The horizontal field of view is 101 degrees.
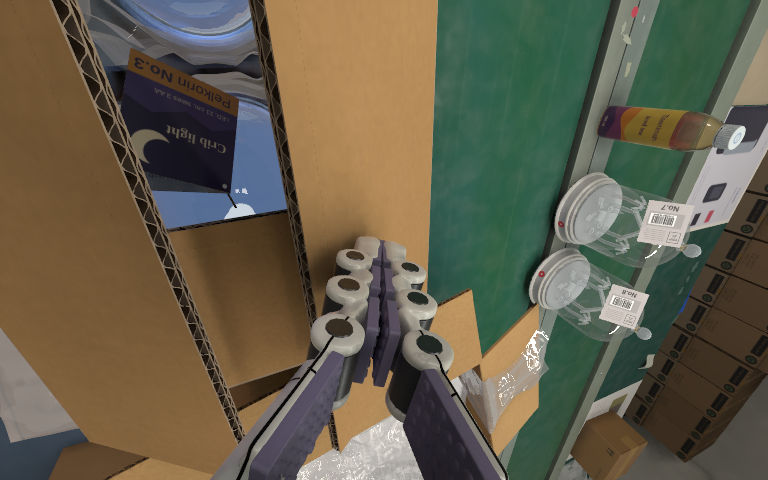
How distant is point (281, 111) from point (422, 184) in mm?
123

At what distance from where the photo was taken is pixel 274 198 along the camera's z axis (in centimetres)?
24.8

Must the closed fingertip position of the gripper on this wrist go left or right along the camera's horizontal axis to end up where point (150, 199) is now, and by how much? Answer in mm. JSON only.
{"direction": "left", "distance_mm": 77}

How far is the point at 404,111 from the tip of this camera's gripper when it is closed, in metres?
0.090

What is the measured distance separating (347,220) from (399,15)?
99 mm

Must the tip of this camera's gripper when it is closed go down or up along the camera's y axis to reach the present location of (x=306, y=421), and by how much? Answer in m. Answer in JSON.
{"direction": "down", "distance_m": 0.020}

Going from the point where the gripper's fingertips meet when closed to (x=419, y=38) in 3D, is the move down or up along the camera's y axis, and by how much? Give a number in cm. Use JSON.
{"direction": "up", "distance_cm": 12.3}

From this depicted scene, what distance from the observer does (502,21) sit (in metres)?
0.483

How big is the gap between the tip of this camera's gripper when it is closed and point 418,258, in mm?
94

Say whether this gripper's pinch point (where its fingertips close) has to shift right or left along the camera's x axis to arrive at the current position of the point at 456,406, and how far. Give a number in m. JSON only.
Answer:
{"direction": "right", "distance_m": 0.020}

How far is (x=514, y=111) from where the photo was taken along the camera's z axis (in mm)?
559

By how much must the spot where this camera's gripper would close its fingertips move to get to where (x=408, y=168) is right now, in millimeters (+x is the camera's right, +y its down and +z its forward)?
(18, -59, 44)

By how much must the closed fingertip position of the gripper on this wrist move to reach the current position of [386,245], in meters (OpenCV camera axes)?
(0.005, -0.013, 0.004)

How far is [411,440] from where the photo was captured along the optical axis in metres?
0.086

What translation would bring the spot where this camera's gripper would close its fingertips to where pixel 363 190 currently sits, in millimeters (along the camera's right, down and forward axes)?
(-7, -40, 9)

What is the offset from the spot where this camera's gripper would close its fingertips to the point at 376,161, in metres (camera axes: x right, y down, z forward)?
(0.000, -0.056, 0.013)

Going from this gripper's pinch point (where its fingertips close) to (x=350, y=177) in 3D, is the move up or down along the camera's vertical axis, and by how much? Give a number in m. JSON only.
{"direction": "up", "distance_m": 0.045}

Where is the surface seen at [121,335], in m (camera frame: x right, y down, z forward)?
(-0.117, 0.043, 0.143)

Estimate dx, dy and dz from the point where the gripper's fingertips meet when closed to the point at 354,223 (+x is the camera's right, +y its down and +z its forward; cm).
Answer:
(-1.1, -2.4, 0.8)

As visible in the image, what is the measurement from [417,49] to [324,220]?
108 mm
